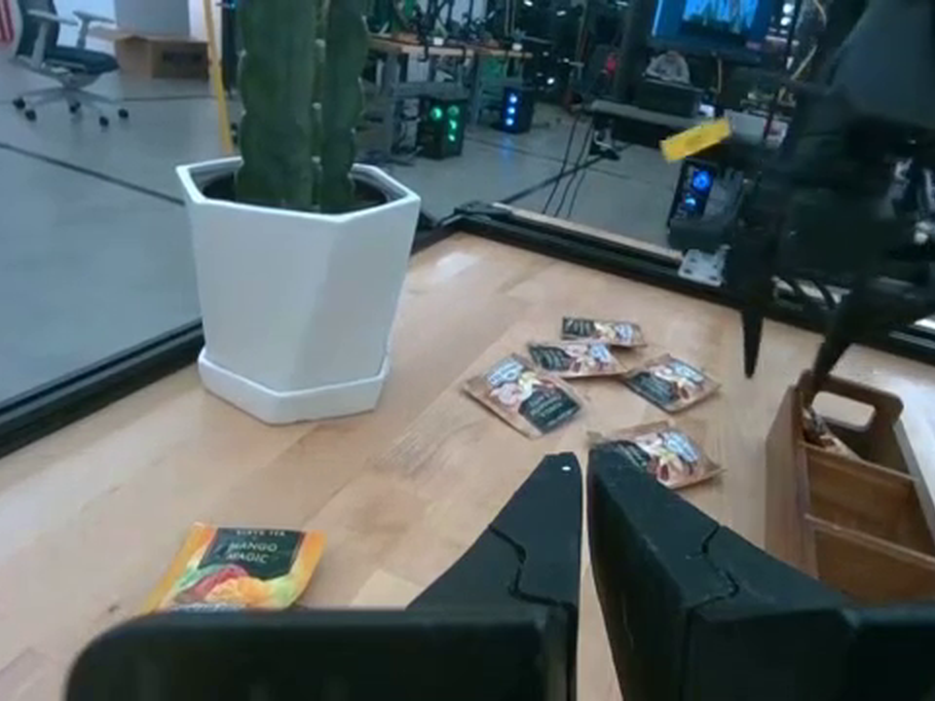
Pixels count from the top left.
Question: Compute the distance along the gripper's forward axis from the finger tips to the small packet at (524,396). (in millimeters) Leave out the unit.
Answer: 339

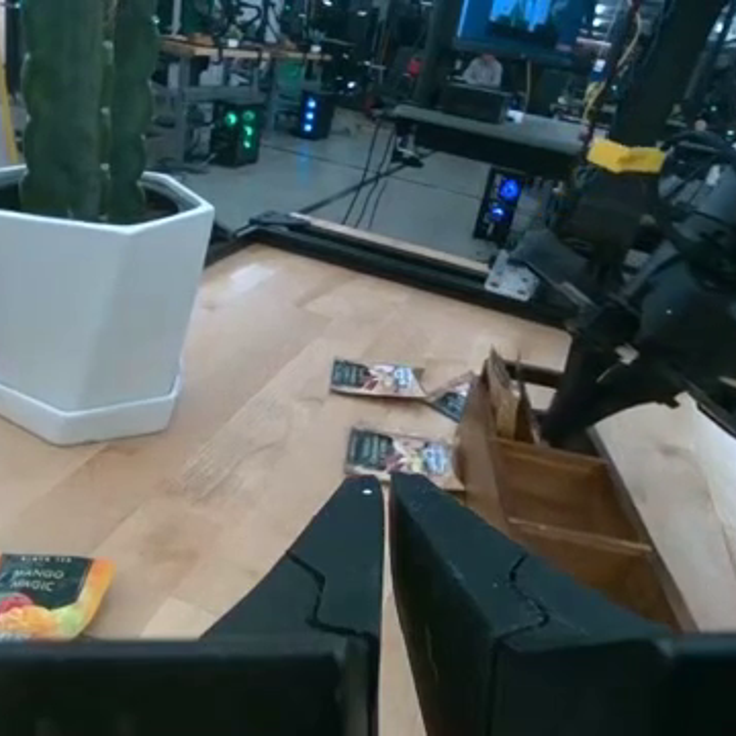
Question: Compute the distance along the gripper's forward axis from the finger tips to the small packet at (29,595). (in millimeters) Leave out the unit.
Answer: 137

